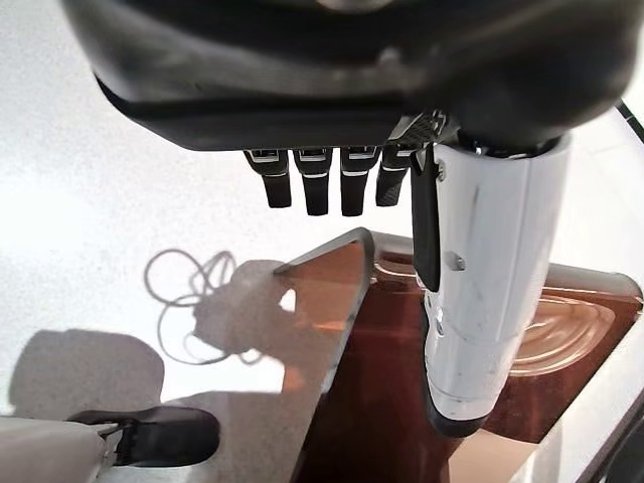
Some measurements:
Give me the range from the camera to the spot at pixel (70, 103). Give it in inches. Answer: 19.8
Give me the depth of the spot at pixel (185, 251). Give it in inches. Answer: 19.1
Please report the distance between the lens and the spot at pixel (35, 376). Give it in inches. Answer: 14.9
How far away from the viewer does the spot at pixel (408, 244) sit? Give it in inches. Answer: 8.6
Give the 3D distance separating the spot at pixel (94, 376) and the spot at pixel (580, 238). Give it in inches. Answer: 41.5
